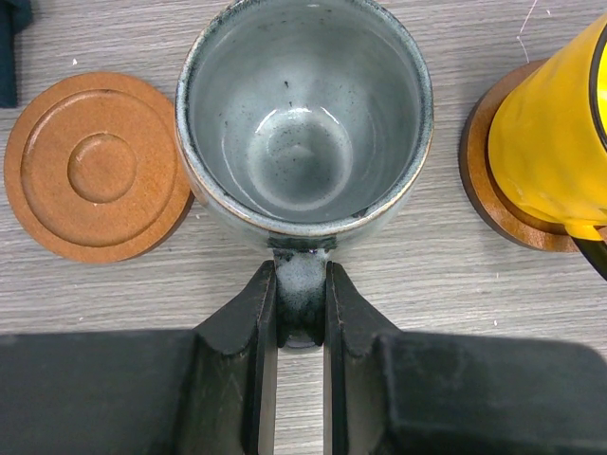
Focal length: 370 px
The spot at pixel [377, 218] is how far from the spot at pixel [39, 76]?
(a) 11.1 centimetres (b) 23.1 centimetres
b
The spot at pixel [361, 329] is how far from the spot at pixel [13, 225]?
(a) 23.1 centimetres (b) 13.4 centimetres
a
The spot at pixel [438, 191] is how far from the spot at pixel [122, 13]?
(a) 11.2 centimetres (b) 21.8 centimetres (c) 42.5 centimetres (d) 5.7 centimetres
b
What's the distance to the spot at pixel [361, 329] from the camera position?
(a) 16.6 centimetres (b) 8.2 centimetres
b
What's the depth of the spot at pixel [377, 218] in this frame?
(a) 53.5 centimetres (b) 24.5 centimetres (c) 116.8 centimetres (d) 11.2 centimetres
d
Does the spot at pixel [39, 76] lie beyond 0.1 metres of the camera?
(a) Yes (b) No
a
